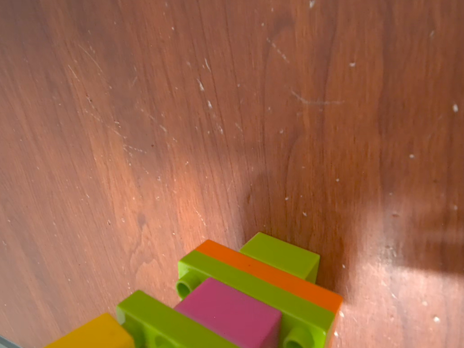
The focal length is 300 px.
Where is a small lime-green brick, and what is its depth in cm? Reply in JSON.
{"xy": [271, 251], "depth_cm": 13.2}
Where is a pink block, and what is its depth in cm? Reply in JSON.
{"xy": [244, 320], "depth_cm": 9.6}
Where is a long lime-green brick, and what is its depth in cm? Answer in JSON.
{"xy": [151, 320], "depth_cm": 9.2}
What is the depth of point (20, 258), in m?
0.306
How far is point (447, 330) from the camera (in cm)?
11.6
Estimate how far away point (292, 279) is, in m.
0.112
